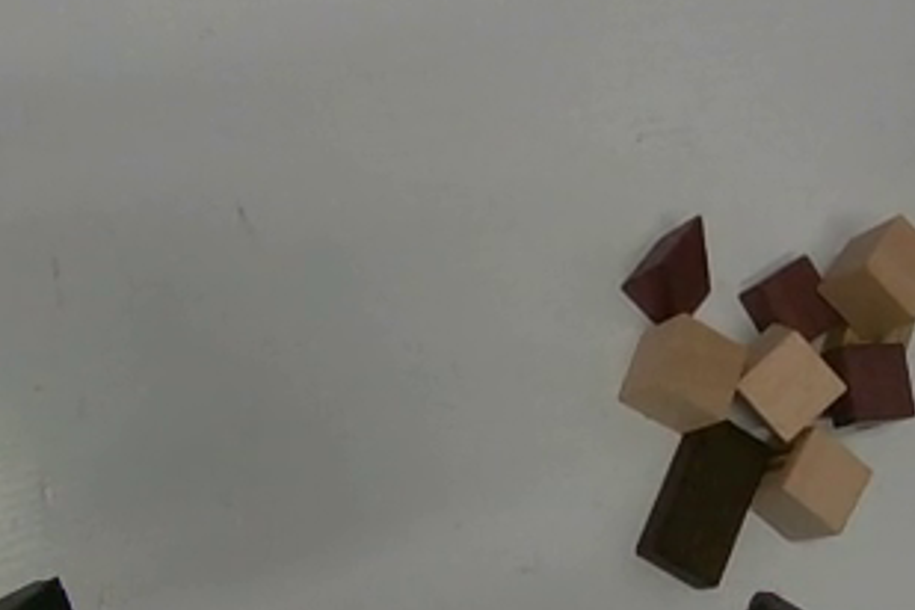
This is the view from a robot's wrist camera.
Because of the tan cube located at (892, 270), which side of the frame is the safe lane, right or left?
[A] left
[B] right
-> [A] left
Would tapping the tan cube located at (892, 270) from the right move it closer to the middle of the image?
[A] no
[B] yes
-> [B] yes
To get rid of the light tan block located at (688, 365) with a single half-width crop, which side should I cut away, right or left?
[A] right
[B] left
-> [A] right
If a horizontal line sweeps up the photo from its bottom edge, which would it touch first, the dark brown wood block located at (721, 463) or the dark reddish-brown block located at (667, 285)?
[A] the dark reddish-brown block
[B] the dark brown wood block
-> [B] the dark brown wood block
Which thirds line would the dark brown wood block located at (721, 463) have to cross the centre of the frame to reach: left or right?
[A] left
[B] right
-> [A] left
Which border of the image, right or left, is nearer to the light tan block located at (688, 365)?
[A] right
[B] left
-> [A] right
